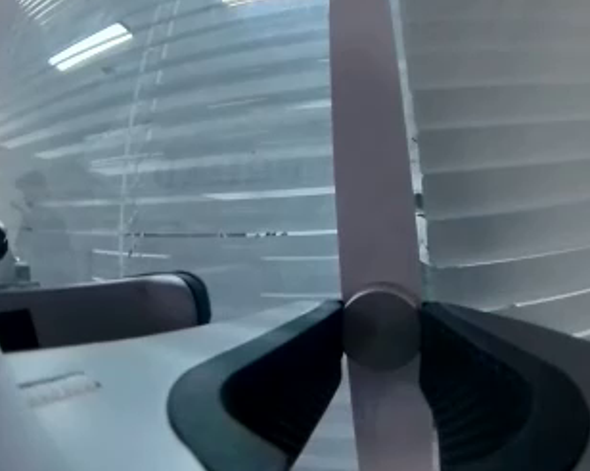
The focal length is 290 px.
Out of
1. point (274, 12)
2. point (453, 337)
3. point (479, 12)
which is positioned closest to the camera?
point (453, 337)

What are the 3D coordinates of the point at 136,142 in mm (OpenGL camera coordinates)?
(-127, 66, -218)

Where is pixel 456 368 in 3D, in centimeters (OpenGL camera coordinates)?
(4.7, -4.4, -8.0)

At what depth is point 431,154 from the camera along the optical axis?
13.8 centimetres

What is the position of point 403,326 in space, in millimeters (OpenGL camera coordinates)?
(39, -36, -105)

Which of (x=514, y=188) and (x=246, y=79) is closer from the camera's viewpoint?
(x=514, y=188)

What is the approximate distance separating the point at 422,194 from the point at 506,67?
9.7 cm

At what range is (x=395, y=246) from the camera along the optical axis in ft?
0.355

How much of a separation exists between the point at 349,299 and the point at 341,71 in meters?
0.095

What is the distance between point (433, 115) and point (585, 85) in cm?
10.8

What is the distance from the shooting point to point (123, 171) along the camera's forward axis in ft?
0.729

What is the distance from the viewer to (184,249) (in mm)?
199

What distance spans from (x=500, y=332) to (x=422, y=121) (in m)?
0.117

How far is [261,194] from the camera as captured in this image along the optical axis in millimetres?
179

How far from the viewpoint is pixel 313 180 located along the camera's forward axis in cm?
16.8

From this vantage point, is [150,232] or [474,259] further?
[150,232]

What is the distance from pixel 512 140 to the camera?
12.3cm

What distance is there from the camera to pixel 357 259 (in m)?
0.113

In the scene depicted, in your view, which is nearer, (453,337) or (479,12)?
(453,337)

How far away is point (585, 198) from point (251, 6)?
269 mm

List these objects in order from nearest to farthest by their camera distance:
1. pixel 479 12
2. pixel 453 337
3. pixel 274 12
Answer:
pixel 453 337 < pixel 479 12 < pixel 274 12

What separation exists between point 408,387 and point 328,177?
11.4cm

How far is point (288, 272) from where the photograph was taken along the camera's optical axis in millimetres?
174
